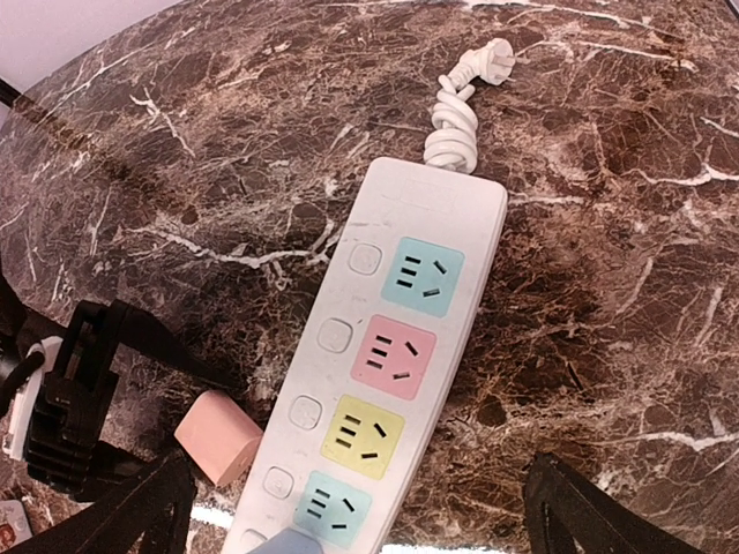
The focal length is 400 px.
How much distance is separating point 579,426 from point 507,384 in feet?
0.155

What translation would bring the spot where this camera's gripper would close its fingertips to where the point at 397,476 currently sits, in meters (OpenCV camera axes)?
(0.018, 0.041, 0.076)

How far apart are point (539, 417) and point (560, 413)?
0.038 ft

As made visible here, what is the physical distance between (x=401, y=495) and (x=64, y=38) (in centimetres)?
78.6

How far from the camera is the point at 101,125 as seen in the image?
364 mm

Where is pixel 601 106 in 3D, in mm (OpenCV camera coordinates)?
(166, -117, 219)

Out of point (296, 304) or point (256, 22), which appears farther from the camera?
point (256, 22)

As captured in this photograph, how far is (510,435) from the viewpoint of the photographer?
18.7 cm

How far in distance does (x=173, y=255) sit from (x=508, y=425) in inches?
10.00

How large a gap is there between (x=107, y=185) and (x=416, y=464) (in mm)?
361

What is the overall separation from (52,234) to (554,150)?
47.2 centimetres

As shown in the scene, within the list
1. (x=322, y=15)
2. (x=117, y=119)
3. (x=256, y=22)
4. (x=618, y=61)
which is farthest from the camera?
(x=117, y=119)

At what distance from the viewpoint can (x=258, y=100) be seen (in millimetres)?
297

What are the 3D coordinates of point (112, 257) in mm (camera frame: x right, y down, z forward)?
(-213, -18, 298)

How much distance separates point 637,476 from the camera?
16.0cm

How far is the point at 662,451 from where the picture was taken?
15.9cm

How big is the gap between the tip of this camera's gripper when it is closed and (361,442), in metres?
0.089

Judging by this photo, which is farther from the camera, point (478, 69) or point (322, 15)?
point (322, 15)

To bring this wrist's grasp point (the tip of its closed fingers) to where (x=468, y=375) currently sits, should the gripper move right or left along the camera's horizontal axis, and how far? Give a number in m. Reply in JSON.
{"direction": "right", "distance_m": 0.058}

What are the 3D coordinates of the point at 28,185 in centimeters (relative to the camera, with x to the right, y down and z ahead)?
(-44.2, -12.5, 39.3)

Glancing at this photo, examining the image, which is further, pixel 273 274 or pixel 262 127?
pixel 262 127

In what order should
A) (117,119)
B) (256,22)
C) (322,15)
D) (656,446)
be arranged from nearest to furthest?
(656,446)
(322,15)
(256,22)
(117,119)

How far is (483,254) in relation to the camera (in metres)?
0.185

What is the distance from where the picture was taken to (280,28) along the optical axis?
0.320m

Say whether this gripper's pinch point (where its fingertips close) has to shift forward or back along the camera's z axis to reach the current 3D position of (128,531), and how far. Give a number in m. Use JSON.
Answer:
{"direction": "back", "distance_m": 0.033}

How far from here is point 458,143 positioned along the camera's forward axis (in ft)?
0.680

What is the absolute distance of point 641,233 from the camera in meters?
0.193
